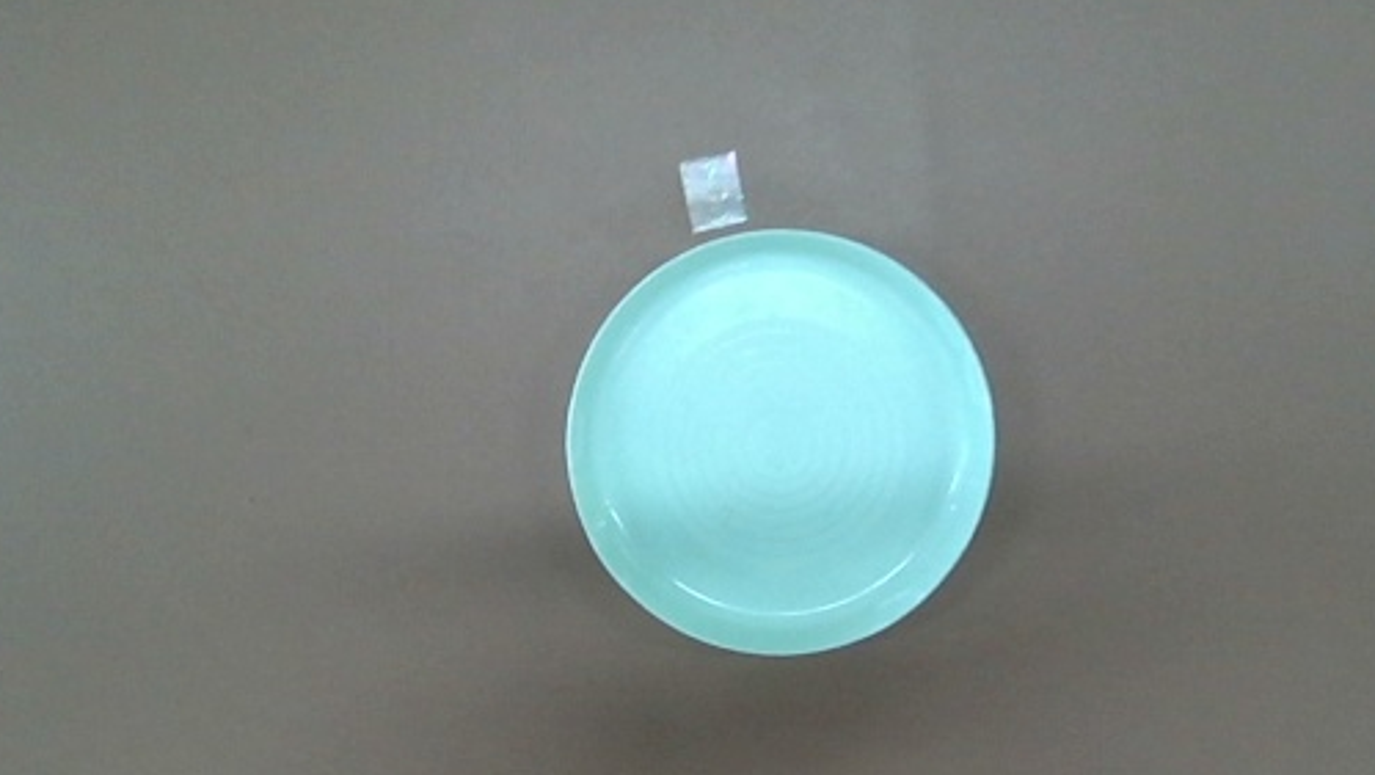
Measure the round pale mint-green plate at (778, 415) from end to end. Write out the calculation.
Actual size ≈ 18.6 cm
Edges: (781, 230), (781, 655)
Size in the image = 655 - 230 = 425 px
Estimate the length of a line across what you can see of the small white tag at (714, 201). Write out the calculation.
Actual size ≈ 2.8 cm
Edges: (707, 159), (719, 226)
Size in the image = sqrt((719 - 707)^2 + (226 - 159)^2) = 68 px
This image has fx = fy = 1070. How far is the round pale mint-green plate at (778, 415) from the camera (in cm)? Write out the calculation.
Distance = focal length * actual size / size in the image = 1070 * 18.6 / 425 = 46.8 cm
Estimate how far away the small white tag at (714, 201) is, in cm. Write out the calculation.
Distance = focal length * actual size / size in the image = 1070 * 2.8 / 68 = 44.1 cm
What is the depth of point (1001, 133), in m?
0.441
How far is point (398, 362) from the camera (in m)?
0.469
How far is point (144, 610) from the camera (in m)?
0.497
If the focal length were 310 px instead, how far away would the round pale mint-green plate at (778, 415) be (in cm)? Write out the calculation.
Distance = focal length * actual size / size in the image = 310 * 18.6 / 425 = 13.6 cm
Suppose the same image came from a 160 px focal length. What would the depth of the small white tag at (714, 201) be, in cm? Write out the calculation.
Distance = focal length * actual size / size in the image = 160 * 2.8 / 68 = 6.6 cm
